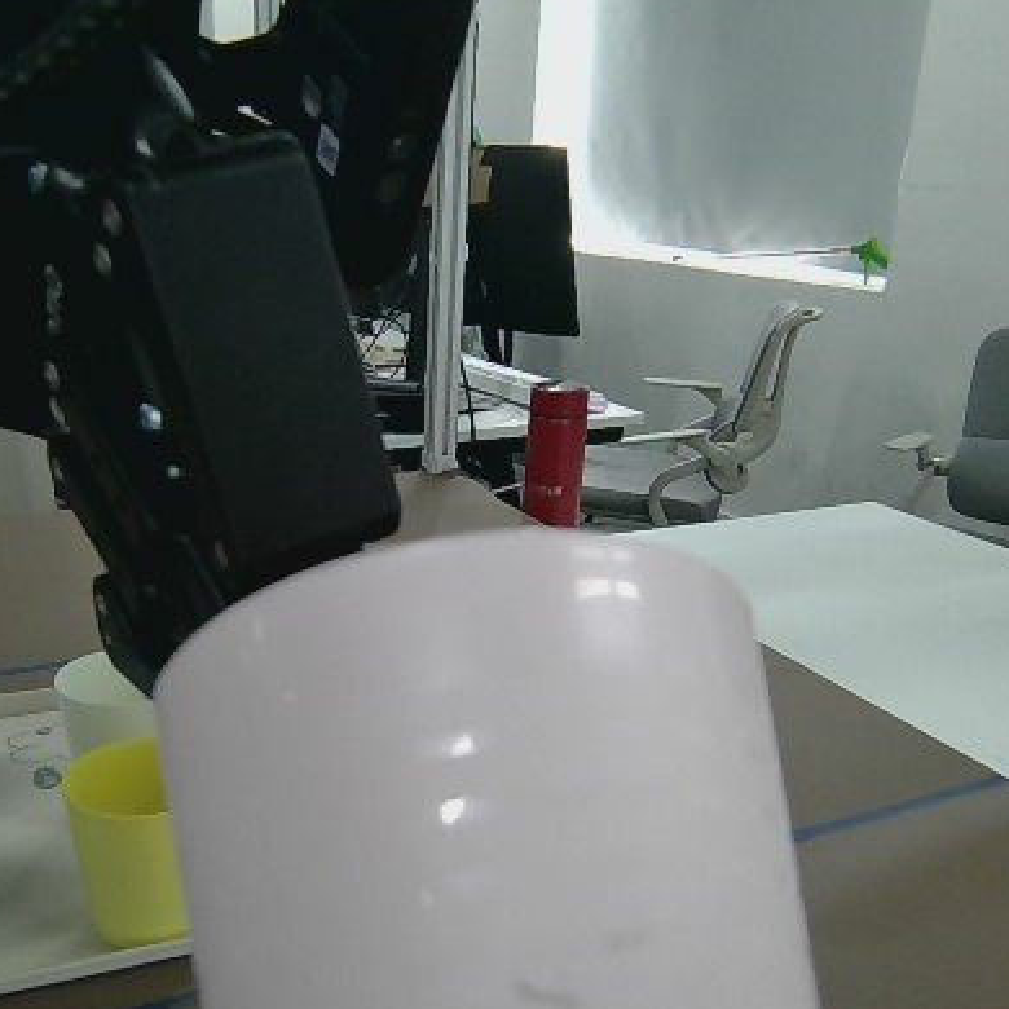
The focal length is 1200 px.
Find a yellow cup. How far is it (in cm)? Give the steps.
Pixel: (117, 787)
Edge pixels: (106, 747), (142, 942)
Size in pixels = sqrt((142 - 106)^2 + (942 - 747)^2) = 198 px
Real size ≈ 9.6 cm
Depth = focal length * real size / size in pixels = 1200 * 9.6 / 198 = 58.2 cm
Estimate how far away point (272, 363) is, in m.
0.19
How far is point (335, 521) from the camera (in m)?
0.19
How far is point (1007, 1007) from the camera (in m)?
0.56
